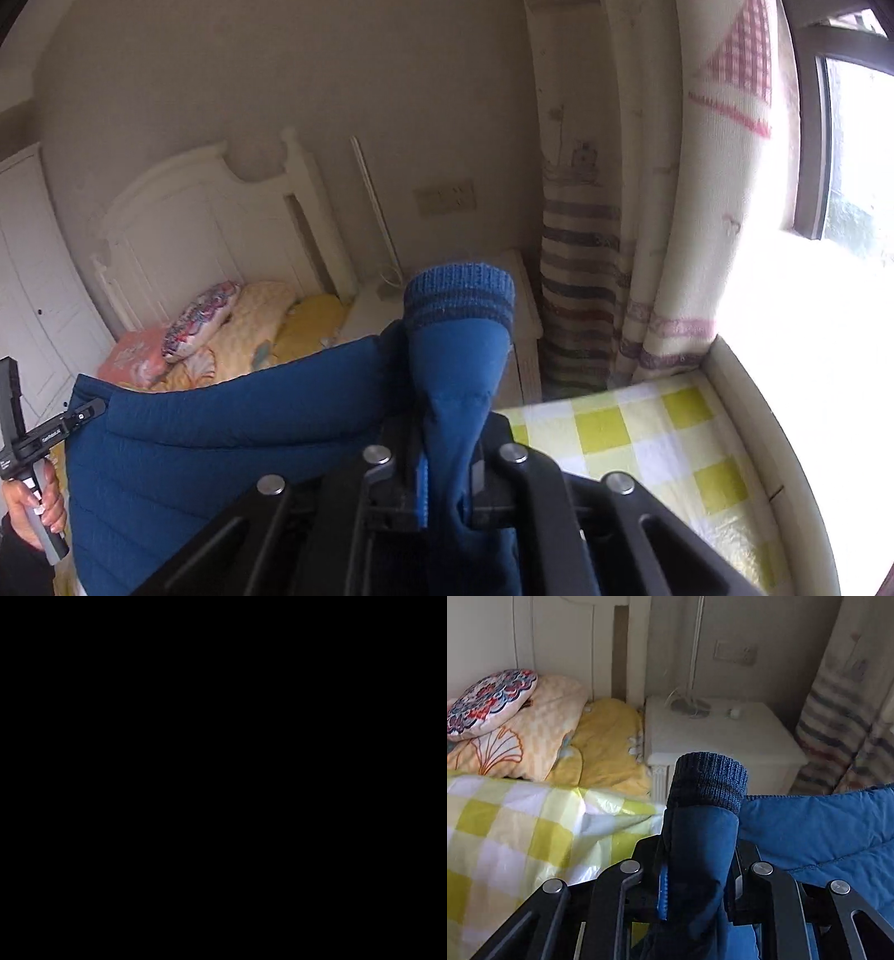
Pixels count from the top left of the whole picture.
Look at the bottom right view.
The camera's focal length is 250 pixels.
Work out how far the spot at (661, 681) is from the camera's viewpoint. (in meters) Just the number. 0.942
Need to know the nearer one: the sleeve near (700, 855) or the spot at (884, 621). sleeve near (700, 855)
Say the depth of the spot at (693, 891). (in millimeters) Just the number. 80
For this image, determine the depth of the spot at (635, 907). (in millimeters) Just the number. 70
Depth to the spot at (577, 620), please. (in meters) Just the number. 0.715
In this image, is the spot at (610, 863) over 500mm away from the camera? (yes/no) No.
